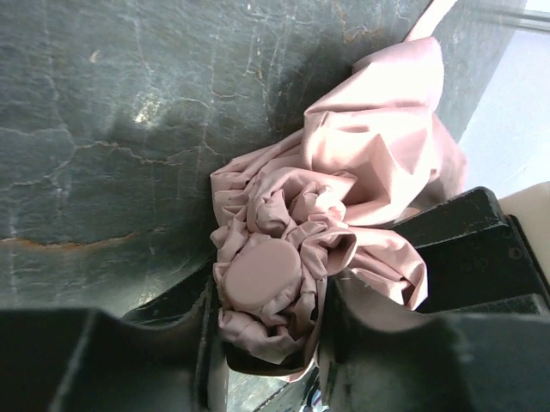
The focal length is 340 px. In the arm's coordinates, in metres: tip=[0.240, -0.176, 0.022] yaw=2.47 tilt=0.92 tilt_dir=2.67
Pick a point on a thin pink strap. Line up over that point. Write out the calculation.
Thin pink strap: at (424, 27)
Going straight down, the gripper lands at: (242, 232)
Error right in the image: about 0.187 m
Error up in the image: about 0.057 m
Image right, in the arm's axes = (cos(yaw), sin(yaw)) = (cos(2.47), sin(2.47)) = (-0.783, 0.622)
Image up, in the arm's axes = (-sin(yaw), cos(yaw)) = (-0.622, -0.783)
Move = error right * image right + error up * image up = 0.187 * (-0.783, 0.622) + 0.057 * (-0.622, -0.783) = (-0.182, 0.072) m
Target = tip + move = (0.240, -0.176) + (-0.182, 0.072) = (0.058, -0.104) m
Distance to move = sqrt((-0.182)^2 + 0.072^2) = 0.196 m
Lined up before the move (within 0.02 m)? 0.196 >= 0.02, so no
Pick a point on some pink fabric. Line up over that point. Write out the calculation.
Pink fabric: at (371, 154)
Going straight down, the gripper lands at: (242, 232)
Error right in the image: about 0.035 m
Error up in the image: about 0.041 m
Image right, in the arm's axes = (cos(yaw), sin(yaw)) = (cos(2.47), sin(2.47)) = (-0.783, 0.622)
Image up, in the arm's axes = (-sin(yaw), cos(yaw)) = (-0.622, -0.783)
Move = error right * image right + error up * image up = 0.035 * (-0.783, 0.622) + 0.041 * (-0.622, -0.783) = (-0.053, -0.010) m
Target = tip + move = (0.240, -0.176) + (-0.053, -0.010) = (0.187, -0.186) m
Distance to move = sqrt((-0.053)^2 + (-0.010)^2) = 0.054 m
Lined up before the move (within 0.02 m)? 0.054 >= 0.02, so no
